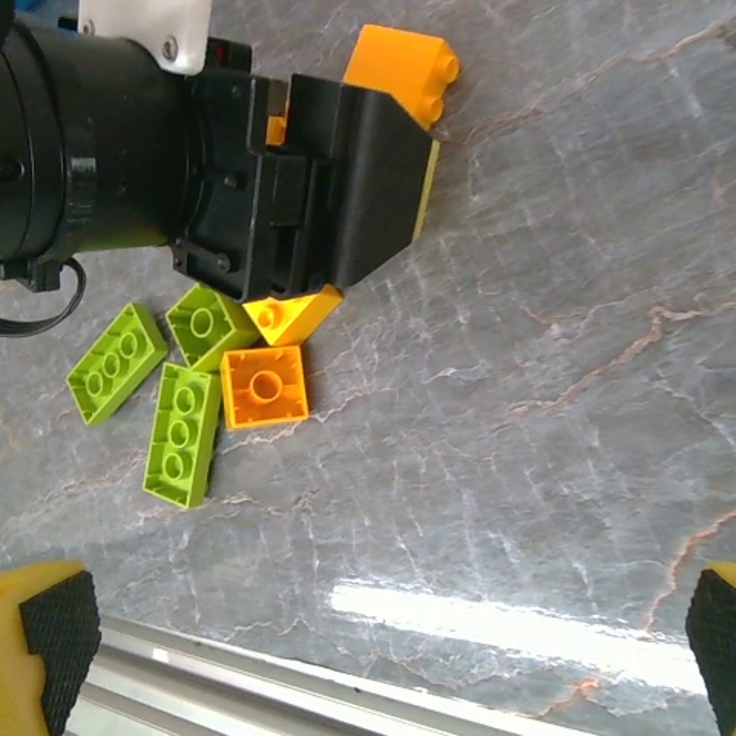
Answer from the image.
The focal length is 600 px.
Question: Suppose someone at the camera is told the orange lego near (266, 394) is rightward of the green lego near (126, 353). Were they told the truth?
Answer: yes

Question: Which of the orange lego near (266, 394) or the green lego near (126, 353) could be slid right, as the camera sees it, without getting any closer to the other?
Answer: the orange lego

